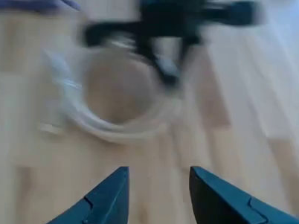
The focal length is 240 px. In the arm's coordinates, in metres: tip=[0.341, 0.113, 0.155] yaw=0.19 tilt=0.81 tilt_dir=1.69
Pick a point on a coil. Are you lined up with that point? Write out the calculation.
Coil: at (121, 108)
Where the gripper would land, going straight down: (136, 219)
Offset right in the image ≈ -0.022 m
Offset up in the image ≈ 0.136 m
Image right, in the arm's axes = (cos(yaw), sin(yaw)) = (cos(0.19), sin(0.19)) = (0.982, 0.189)
Image up, in the arm's axes = (-sin(yaw), cos(yaw)) = (-0.189, 0.982)
Move = offset right × image right + offset up × image up = -0.022 × (0.982, 0.189) + 0.136 × (-0.189, 0.982) = (-0.047, 0.129) m
Goal = tip + move = (0.341, 0.113) + (-0.047, 0.129) = (0.294, 0.242) m
Distance to move = √((-0.047)² + 0.129²) = 0.137 m
Lined up (within 0.02 m)? 0.137 ≥ 0.02, so no
